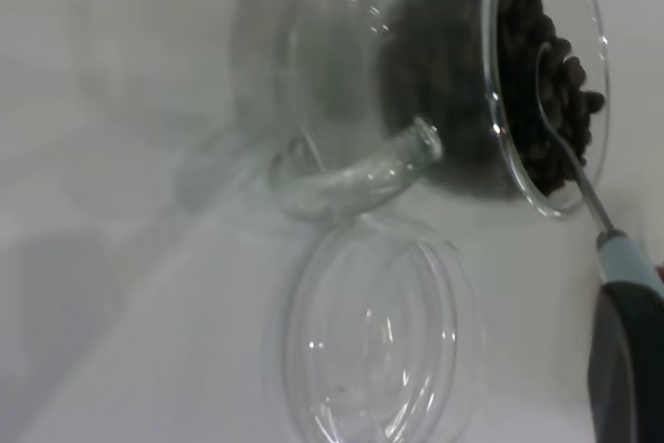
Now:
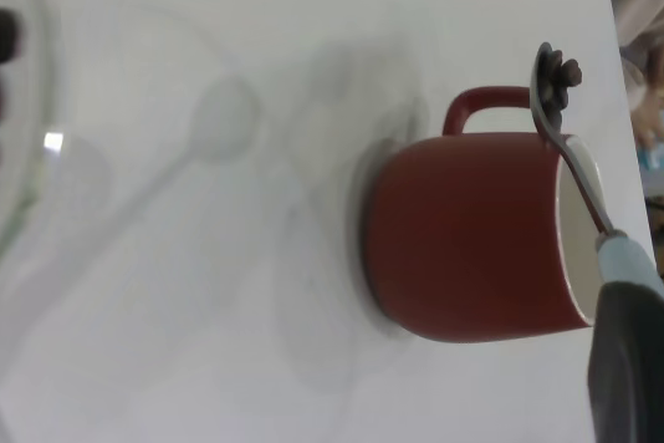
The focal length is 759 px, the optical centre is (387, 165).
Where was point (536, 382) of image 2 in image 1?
out of view
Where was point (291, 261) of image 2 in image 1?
[566, 320]
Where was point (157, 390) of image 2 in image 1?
[498, 361]
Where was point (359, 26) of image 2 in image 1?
[619, 177]
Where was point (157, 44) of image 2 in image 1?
hidden
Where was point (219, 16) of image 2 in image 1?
hidden
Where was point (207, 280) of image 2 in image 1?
[527, 306]
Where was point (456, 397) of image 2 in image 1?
out of view
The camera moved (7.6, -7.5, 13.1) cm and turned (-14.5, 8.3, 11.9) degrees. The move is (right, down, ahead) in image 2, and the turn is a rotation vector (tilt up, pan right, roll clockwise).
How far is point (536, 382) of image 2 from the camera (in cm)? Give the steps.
In image 1: out of view, so can't triangulate
Estimated depth ≈ 51.3 cm
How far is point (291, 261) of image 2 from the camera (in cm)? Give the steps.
In image 1: (566, 320)
Lens distortion: small
Without the rotation = (566, 320) rotated by (14.5, -8.3, -11.9) degrees = (459, 98)
Shift in x = 459 − 291 = 168 px
Pixels from centre = 459 − 387 = 72 px
Depth = (focal length × move right − pixels from centre × move ahead) / shift = (759 × 7.6 − 72 × 13.1) / 168 = (5768.4 − 943.2) / 168 = 4825.2 / 168 = 28.7 cm
